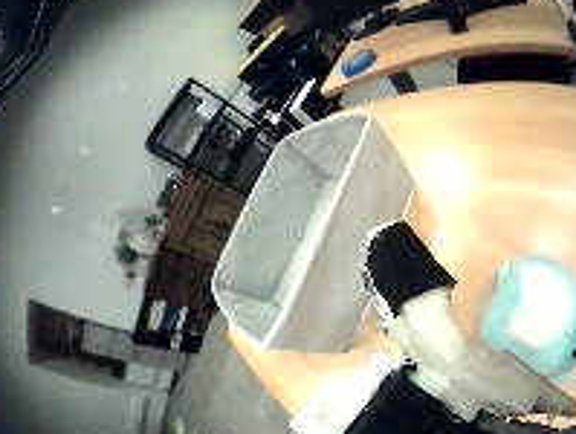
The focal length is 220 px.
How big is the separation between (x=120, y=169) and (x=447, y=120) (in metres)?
2.732

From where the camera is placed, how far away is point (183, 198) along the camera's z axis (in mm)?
2104

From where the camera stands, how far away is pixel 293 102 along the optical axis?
2.245 metres

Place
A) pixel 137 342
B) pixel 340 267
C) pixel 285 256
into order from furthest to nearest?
pixel 137 342 > pixel 285 256 > pixel 340 267

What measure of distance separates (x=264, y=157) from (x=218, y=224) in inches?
49.15

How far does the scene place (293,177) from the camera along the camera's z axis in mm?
476

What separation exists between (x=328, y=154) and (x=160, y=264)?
224.7cm

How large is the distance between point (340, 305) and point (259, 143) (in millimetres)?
2986

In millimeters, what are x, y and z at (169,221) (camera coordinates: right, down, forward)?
(-1166, 12, 2032)

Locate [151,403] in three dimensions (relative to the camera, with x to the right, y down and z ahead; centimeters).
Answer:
(-209.0, 260.3, 215.4)

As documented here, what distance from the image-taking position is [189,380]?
2.190m

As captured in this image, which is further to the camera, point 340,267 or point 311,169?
point 311,169

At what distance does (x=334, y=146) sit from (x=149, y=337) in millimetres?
2885

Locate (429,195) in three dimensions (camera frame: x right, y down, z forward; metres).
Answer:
(0.230, -0.043, 0.319)

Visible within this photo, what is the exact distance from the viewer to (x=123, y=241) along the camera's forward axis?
1.987 meters

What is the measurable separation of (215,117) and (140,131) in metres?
0.861

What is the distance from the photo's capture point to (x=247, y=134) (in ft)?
8.773

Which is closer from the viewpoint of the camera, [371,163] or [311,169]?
[371,163]

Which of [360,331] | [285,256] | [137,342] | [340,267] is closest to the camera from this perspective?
[340,267]

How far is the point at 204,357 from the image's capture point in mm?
2170

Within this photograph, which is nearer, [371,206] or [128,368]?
[371,206]

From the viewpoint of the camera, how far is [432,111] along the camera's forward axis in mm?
394

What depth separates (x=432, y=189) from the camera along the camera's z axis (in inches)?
12.59
